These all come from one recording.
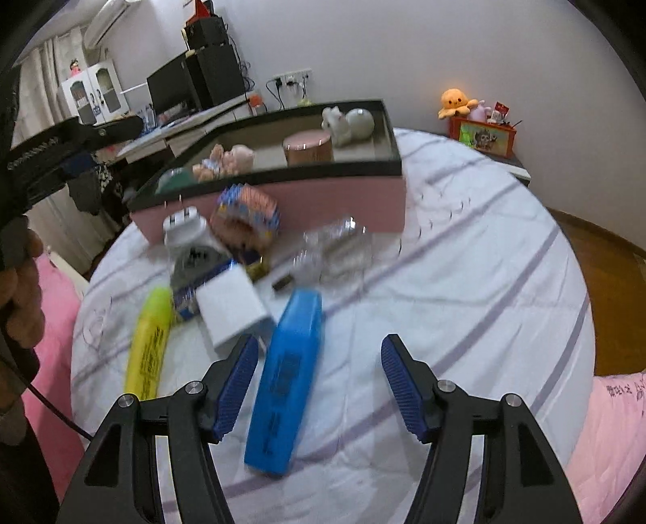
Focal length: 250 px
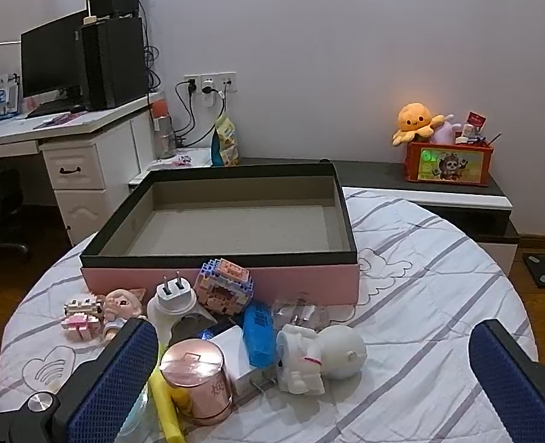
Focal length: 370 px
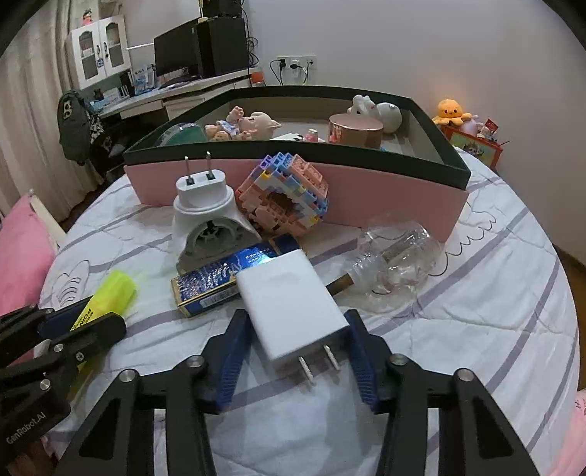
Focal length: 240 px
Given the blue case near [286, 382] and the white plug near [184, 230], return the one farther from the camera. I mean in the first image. the white plug
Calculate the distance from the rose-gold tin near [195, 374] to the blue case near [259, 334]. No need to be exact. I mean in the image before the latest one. ~0.07 metres
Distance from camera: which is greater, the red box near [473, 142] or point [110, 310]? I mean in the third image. the red box near [473, 142]
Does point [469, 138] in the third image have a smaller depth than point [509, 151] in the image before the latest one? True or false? true
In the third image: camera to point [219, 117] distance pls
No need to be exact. ~0.31 metres
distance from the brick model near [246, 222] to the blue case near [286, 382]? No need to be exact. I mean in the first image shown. ~0.12 metres
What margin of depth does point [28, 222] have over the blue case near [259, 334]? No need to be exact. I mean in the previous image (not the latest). ~1.82 metres
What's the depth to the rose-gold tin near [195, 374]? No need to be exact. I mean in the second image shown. ~0.23 metres
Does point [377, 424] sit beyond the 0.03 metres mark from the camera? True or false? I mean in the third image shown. true
